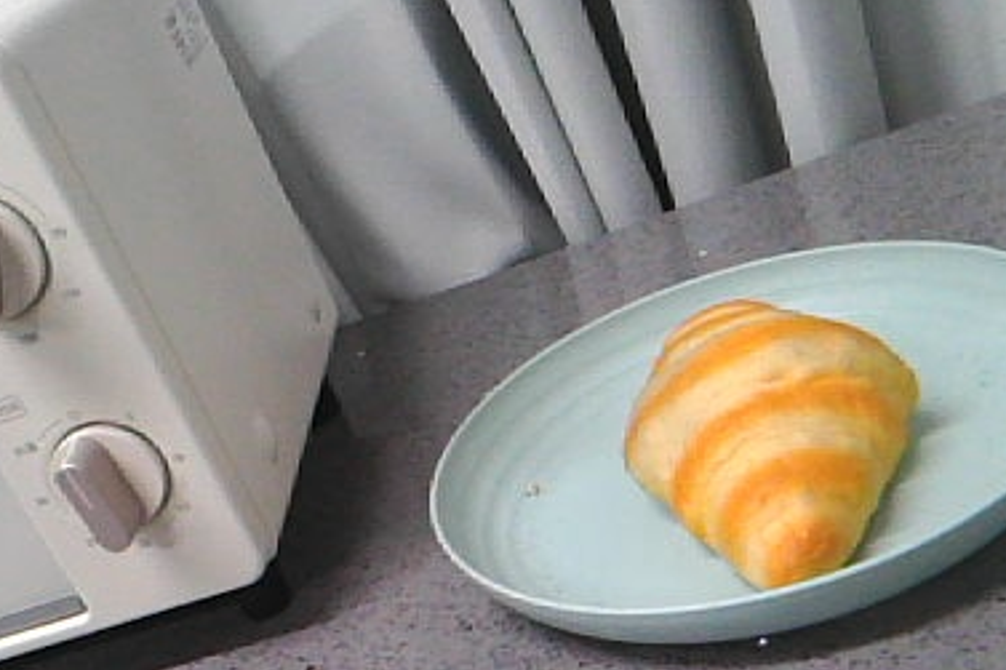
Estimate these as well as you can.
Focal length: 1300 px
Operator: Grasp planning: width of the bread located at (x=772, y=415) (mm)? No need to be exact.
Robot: 77mm.
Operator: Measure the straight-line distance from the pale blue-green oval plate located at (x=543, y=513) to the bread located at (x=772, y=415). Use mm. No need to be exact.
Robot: 99mm.
